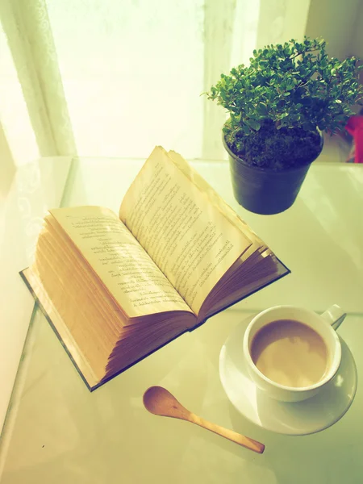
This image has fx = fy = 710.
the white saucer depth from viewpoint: 73.1 cm
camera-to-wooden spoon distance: 75.9 cm
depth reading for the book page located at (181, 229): 79.3 cm
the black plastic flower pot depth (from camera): 85.3 cm
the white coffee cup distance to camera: 74.6 cm
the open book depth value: 77.9 cm
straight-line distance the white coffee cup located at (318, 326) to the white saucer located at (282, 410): 9.6 cm
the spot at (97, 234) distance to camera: 79.3 cm
